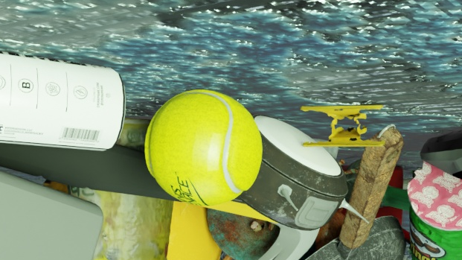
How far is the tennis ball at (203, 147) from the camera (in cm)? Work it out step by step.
Opposite edges: (144, 147), (263, 148)
Actual span: about 6.8 cm
Span in the image = sqrt((263 - 144)^2 + (148 - 147)^2) = 119 px
Focal length: about 680 px
Distance = focal length * actual span / span in the image = 680 * 6.8 / 119 = 38.9 cm
